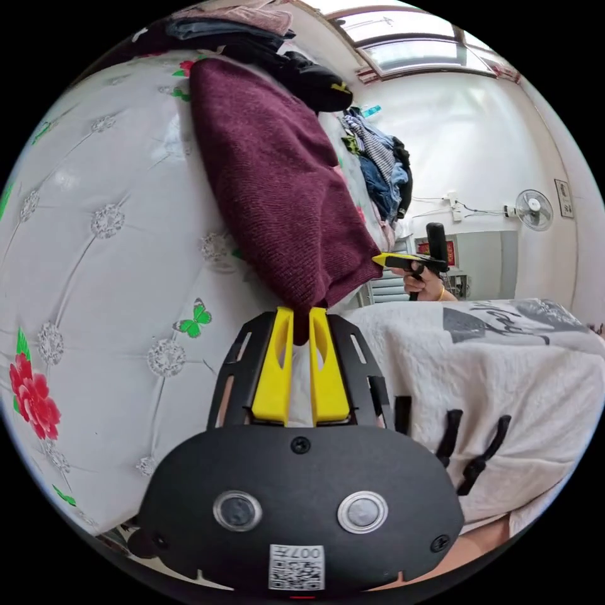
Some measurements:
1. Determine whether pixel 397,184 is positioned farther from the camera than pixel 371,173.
yes
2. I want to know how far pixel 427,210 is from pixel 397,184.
roughly 1.96 m
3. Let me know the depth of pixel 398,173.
roughly 1.18 m
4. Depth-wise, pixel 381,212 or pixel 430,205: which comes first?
pixel 381,212
